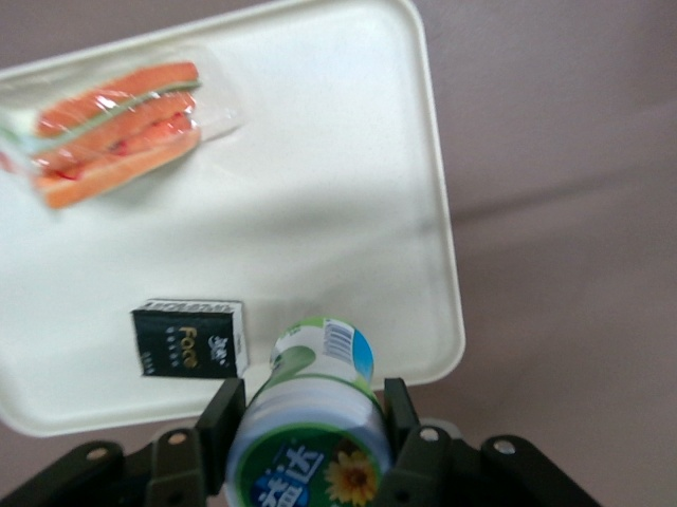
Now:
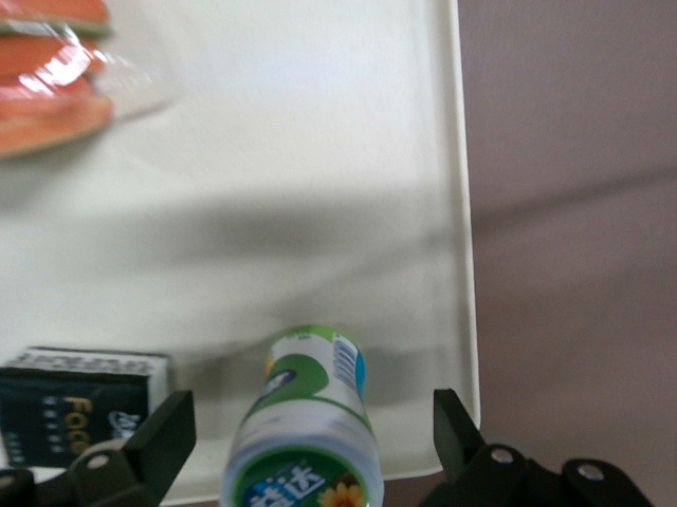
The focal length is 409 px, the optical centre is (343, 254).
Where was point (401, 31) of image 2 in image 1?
[391, 68]
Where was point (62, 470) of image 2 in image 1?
[178, 379]
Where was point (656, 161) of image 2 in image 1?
[581, 145]
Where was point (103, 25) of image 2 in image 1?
[195, 82]
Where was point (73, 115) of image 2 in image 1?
[181, 142]
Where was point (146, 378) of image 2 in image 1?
[230, 314]
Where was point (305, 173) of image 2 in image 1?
[330, 169]
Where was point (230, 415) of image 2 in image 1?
hidden
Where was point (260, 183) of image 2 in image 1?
[300, 178]
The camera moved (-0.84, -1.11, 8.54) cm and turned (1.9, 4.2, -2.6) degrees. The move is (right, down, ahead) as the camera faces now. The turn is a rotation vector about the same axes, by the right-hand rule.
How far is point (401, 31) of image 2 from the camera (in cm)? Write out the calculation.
Same point in image 1: (391, 68)
Lens distortion: small
With the camera's turn undone = (391, 68) rotated by (-1.9, -4.2, 2.6) degrees = (368, 87)
Parallax in y = 87 − 31 = 56 px
Pixels from centre = 87 − 254 = -167 px
Depth = (focal length × move down − pixels from centre × move ahead) ÷ parallax = (409 × (-1.11) − (-167) × 8.54) ÷ 56 = (-453.99 − (-1426.18)) ÷ 56 = 972.19 ÷ 56 = 17.4 cm
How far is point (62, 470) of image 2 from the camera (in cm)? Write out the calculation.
Same point in image 1: (178, 379)
Lens distortion: small
With the camera's turn undone = (178, 379) rotated by (-1.9, -4.2, 2.6) degrees = (134, 390)
Parallax in y = 390 − 470 = -80 px
Pixels from centre = 390 − 254 = 136 px
Depth = (focal length × move down − pixels from centre × move ahead) ÷ parallax = (409 × (-1.11) − 136 × 8.54) ÷ (-80) = (-453.99 − 1161.44) ÷ (-80) = -1615.43 ÷ (-80) = 20.2 cm
